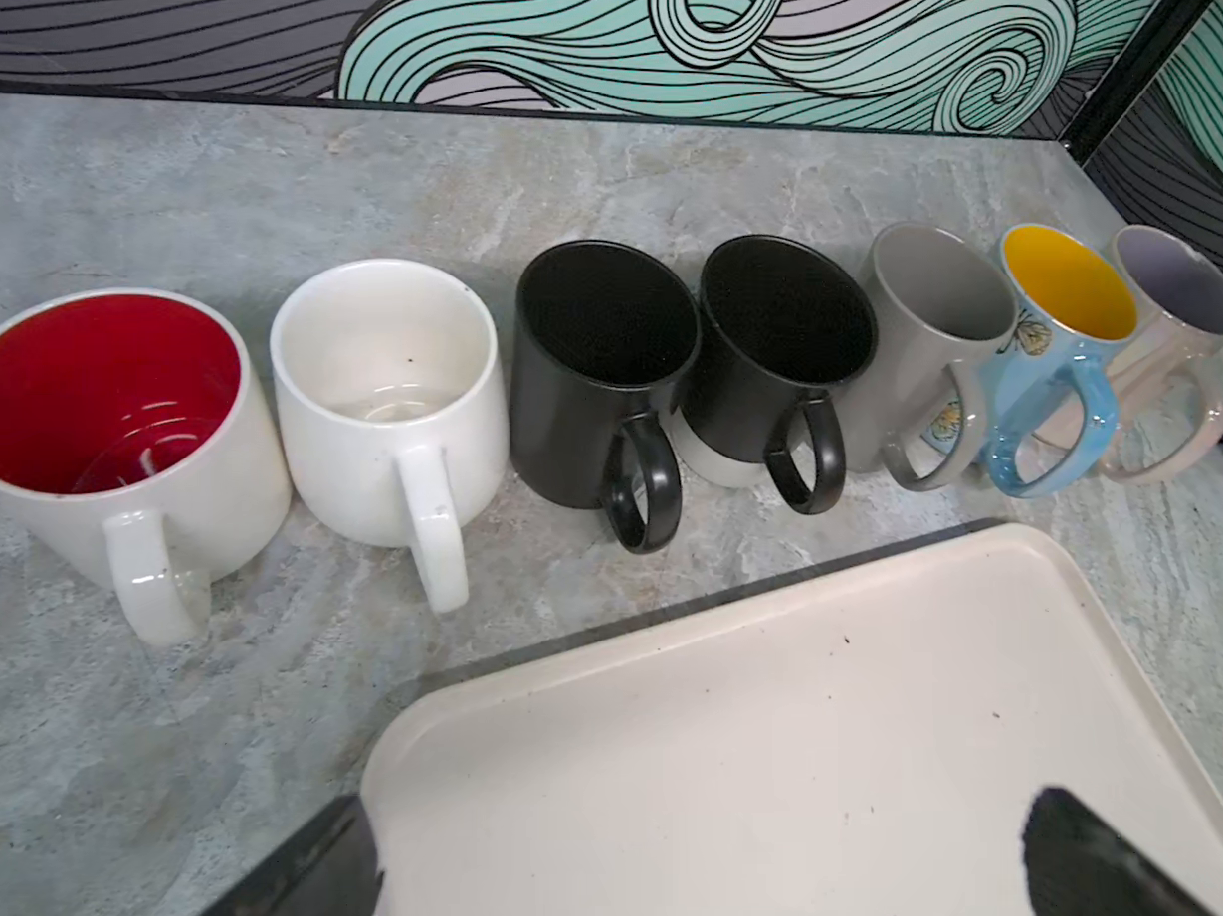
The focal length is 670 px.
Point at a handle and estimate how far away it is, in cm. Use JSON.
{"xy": [163, 597], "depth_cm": 21.8}
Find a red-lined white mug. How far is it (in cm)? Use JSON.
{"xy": [103, 406], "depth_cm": 26.5}
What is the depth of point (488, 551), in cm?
31.7
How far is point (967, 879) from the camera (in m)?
0.293
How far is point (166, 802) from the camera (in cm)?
23.7
